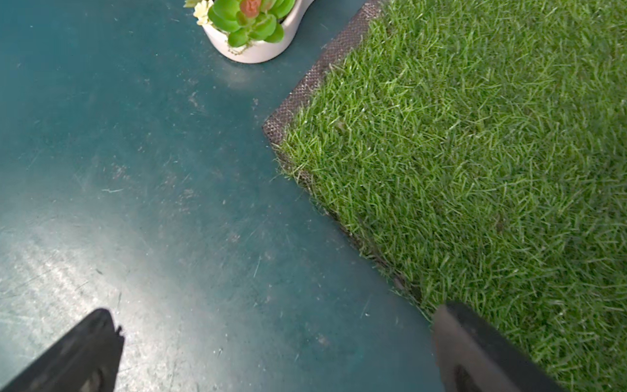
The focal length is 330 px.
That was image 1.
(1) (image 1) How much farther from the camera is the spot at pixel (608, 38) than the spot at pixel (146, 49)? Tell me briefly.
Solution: Estimated 43 millimeters.
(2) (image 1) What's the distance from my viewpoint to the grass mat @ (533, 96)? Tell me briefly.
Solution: Roughly 270 millimeters.
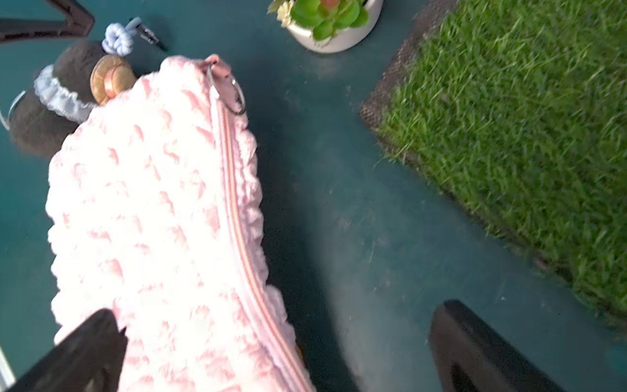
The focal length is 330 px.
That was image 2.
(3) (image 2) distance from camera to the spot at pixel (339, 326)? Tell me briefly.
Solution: 245 millimeters.
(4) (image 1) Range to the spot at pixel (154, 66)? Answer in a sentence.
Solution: It's 243 millimeters away.
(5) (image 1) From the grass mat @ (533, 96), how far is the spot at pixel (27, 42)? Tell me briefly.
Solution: Around 412 millimeters.
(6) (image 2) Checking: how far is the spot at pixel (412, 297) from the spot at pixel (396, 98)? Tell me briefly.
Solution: Looks like 127 millimeters.
